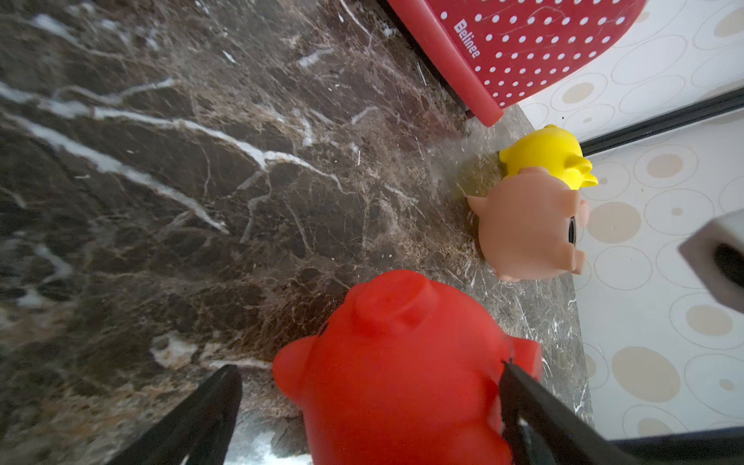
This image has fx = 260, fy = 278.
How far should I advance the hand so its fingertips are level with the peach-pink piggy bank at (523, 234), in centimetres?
17.8 centimetres
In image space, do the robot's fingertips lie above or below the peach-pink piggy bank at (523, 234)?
Below
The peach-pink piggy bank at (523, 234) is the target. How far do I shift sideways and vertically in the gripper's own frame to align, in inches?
Right by 6.3 inches and down by 1.4 inches
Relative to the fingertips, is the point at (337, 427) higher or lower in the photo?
Lower
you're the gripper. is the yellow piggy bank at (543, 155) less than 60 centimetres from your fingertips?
Yes
